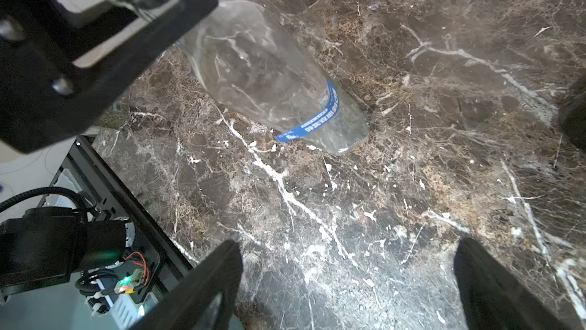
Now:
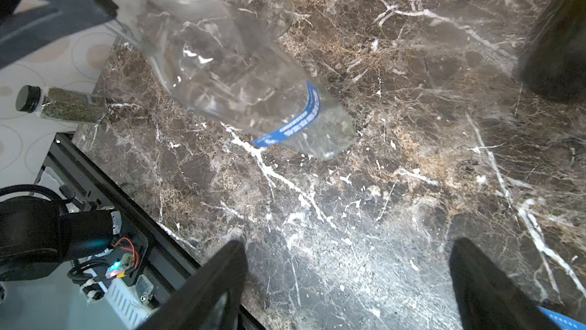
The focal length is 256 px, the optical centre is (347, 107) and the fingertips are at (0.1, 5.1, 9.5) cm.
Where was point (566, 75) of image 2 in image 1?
out of view
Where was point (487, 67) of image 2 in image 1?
[524, 114]
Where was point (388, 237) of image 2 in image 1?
[413, 283]
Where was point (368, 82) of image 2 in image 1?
[398, 117]
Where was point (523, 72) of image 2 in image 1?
[564, 124]
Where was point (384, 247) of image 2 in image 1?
[409, 293]
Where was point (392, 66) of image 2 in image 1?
[423, 103]
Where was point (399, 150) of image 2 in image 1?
[428, 191]
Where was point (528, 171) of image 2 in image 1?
[567, 229]
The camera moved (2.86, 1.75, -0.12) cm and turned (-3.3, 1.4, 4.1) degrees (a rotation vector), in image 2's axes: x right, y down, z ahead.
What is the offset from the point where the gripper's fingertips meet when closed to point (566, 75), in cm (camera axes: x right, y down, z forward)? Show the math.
In image 1: out of view, so can't triangulate
Depth by eye ≈ 18.9 cm
Right of the camera ≈ 16.2 cm
Down from the camera ≈ -2.2 cm
Offset = (right, down, depth) - fingertips = (16.2, -2.2, 18.9) - (0.1, 5.1, 9.5) = (16.1, -7.3, 9.4) cm
Would the fingertips close on that exact spot? no
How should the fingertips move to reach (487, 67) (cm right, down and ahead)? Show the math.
In image 1: (524, 114)
Lens distortion: small
Without the rotation = (524, 114) rotated by (3.3, -1.4, -4.1) degrees = (515, 87)
Disparity in x = 515 - 487 = 28 px
Pixels from centre = 515 - 347 = 168 px
Depth = (focal length × move right - pixels from centre × move ahead) / disparity = (256 × 2.86 - 168 × (-0.12)) / 28 = (732.16 - (-20.16)) / 28 = 752.32 / 28 = 26.9 cm
Right of the camera ≈ 14.7 cm
Down from the camera ≈ -3.8 cm
Offset = (right, down, depth) - fingertips = (14.7, -3.8, 26.9) - (0.1, 5.1, 9.5) = (14.6, -8.9, 17.4) cm
Would the fingertips close on that exact spot? no
